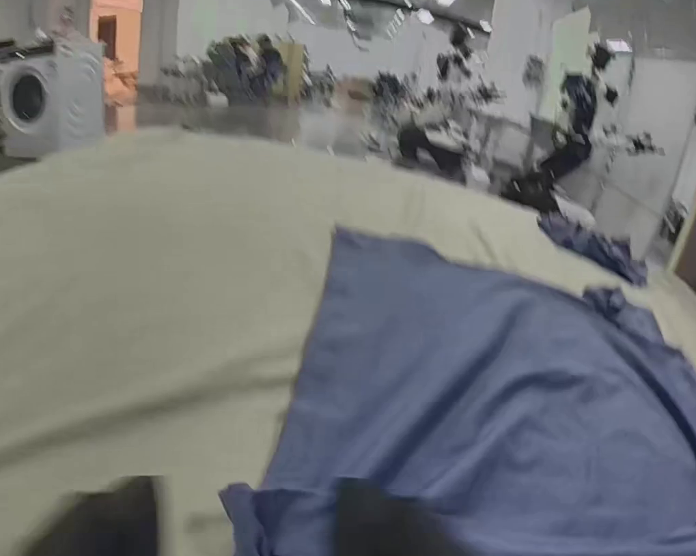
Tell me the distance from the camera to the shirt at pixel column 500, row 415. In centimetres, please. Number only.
29.0

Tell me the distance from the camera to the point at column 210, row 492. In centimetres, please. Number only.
17.8

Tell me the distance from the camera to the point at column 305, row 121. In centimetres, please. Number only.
538.6

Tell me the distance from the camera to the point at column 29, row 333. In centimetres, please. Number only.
22.8

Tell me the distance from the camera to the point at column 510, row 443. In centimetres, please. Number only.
26.7

